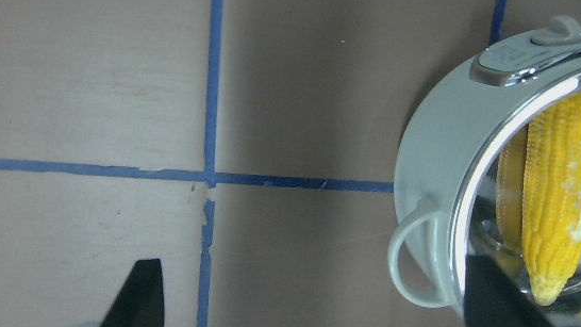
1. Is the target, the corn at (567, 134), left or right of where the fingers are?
right
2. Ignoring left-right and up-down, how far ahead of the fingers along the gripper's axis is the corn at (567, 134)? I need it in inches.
roughly 7.8 in
